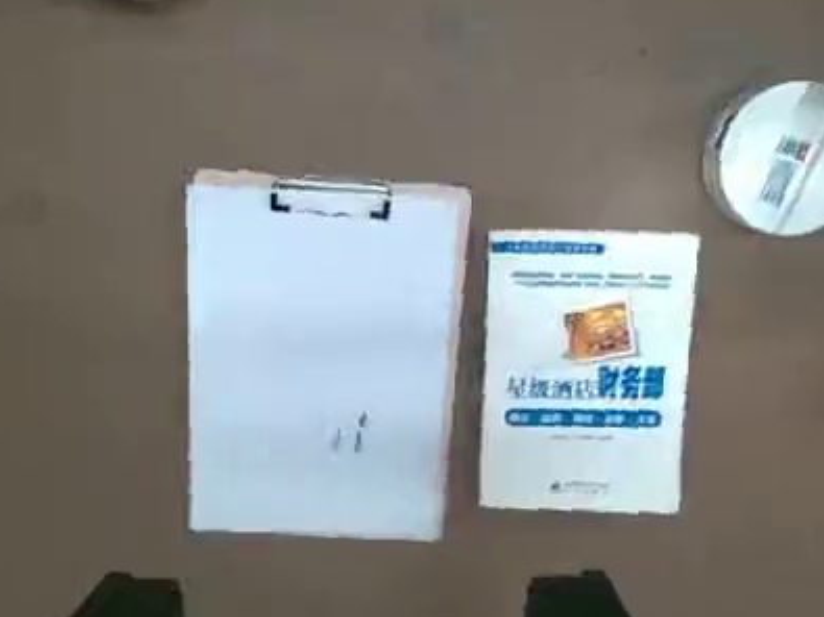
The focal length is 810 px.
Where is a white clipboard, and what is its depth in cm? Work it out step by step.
Location: (324, 284)
Edges: (313, 535), (328, 179)
Apparent span = sqrt((328 - 313)^2 + (535 - 179)^2) = 356 px
True span: about 30.9 cm
Distance = focal length * true span / apparent span = 810 * 30.9 / 356 = 70.3 cm
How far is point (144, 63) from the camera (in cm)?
62.6
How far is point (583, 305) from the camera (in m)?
0.659
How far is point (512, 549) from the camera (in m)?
0.723
